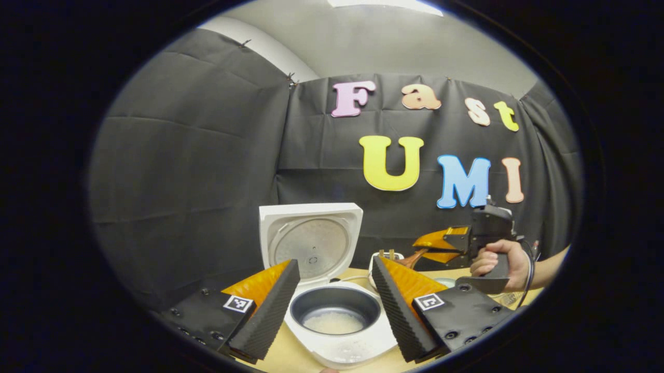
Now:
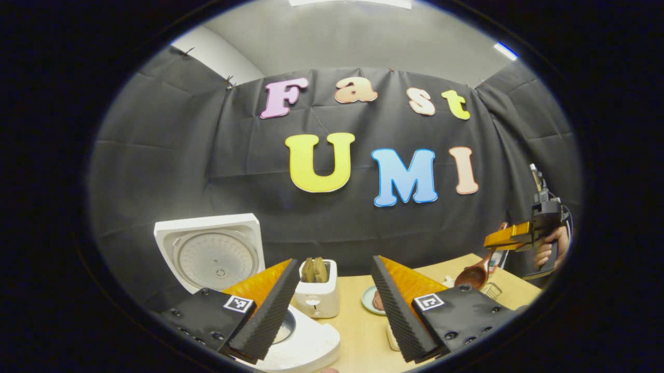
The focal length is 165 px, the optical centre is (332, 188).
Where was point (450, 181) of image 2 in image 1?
[501, 189]
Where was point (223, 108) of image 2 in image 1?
[290, 103]
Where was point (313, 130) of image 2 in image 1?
[385, 132]
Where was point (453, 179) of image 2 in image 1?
[504, 188]
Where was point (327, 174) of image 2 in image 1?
[398, 175]
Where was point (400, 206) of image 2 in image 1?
[458, 209]
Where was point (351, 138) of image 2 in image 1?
[421, 142]
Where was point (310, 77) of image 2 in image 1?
[376, 81]
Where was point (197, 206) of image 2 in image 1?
[263, 196]
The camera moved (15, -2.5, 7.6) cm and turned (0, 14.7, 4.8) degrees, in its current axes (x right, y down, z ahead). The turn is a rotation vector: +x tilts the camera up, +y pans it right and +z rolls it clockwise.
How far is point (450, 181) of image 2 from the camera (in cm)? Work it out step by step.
Match in image 1: (501, 189)
Lens distortion: too large to triangulate
Depth: about 71.8 cm
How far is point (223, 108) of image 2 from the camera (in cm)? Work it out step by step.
Match in image 1: (290, 103)
Lens distortion: too large to triangulate
Depth: about 90.0 cm
